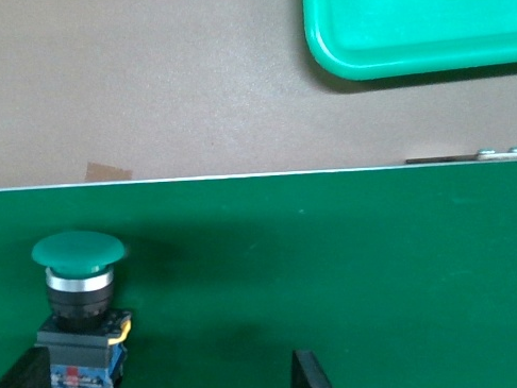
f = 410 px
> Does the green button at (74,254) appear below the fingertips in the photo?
No.
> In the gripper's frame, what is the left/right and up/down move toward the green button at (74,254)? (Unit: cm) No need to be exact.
4 cm to the left, 4 cm up.
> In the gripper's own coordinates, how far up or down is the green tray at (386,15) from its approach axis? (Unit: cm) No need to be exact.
17 cm up.
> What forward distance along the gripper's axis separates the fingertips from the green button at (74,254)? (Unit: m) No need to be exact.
0.02 m.
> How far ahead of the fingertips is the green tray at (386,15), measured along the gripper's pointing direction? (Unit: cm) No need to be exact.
10 cm.
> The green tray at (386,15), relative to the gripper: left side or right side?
Right.
